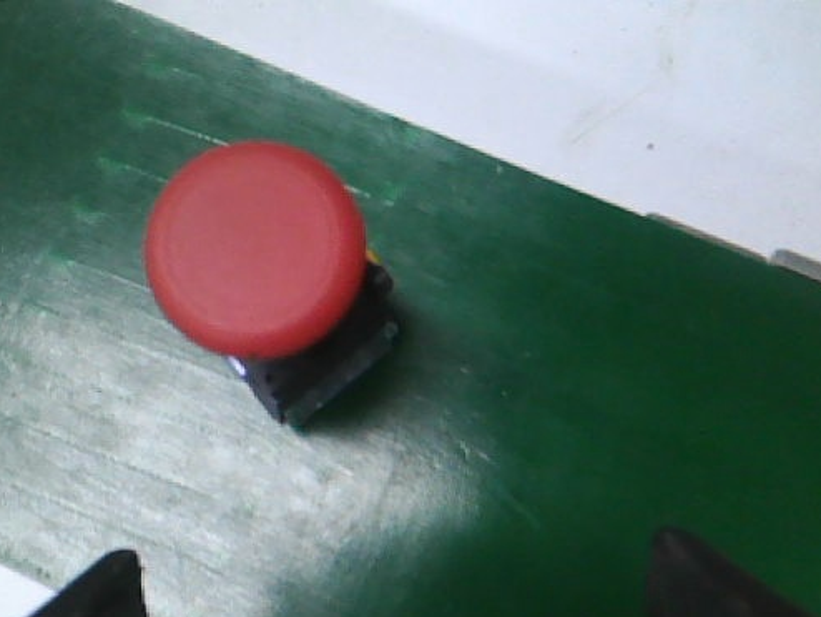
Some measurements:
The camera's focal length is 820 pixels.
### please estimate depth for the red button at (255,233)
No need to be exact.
14 cm

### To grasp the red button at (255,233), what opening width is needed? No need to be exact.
4 cm

